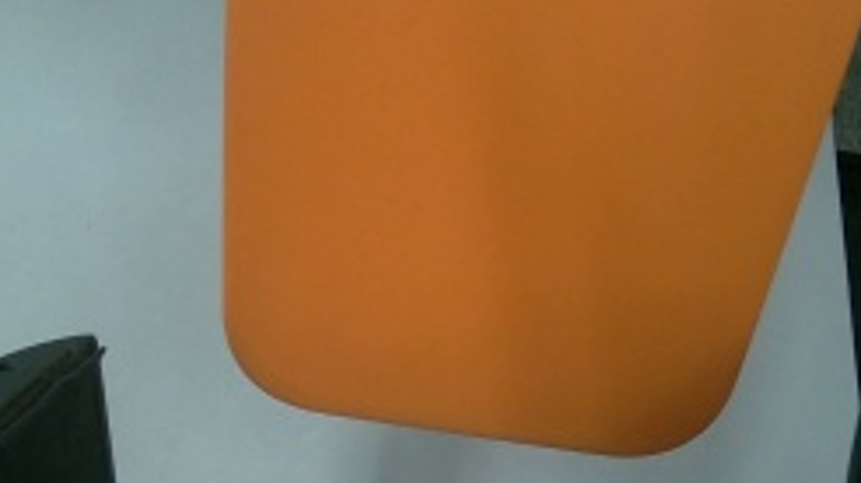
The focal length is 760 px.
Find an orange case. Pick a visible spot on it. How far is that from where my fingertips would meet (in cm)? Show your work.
Where the fingertips would meet: pixel (468, 358), depth ≈ 11.2 cm
Orange case: pixel (537, 68), depth ≈ 9.2 cm
Forward = object depth − fingertip depth = 9.2 − 11.2 = -2.0 cm
Right of the fingertips ≈ 0.7 cm
Down from the fingertips ≈ -3.7 cm
Straight-line distance = √(forward² + right² + down²) = √((-2.0)² + 0.7² + (-3.7)²) = 4.3 cm
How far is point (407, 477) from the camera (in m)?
0.173
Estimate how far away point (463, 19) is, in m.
0.092
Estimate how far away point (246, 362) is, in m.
0.113
